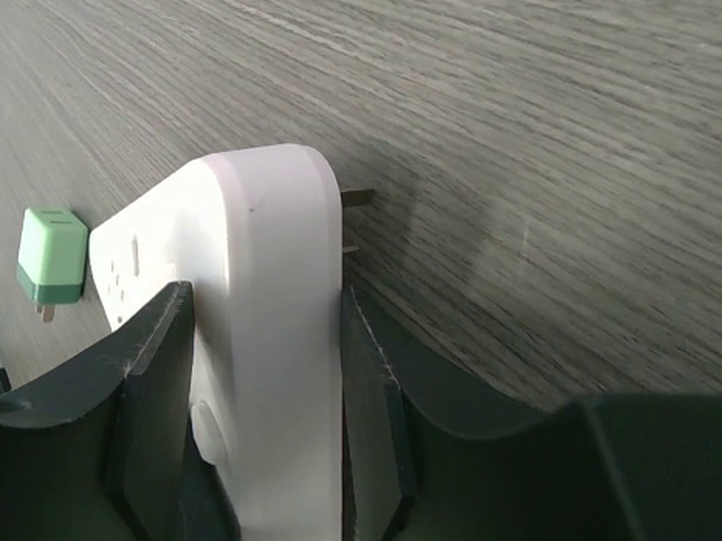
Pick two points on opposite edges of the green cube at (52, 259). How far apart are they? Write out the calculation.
True span ≈ 6.3 cm
Opposite edges: (49, 320), (55, 210)
Apparent span = √((55 − 49)² + (320 − 210)²) = 110 px
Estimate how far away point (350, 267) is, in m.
0.169
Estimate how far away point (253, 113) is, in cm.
20.6
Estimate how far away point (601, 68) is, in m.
0.114
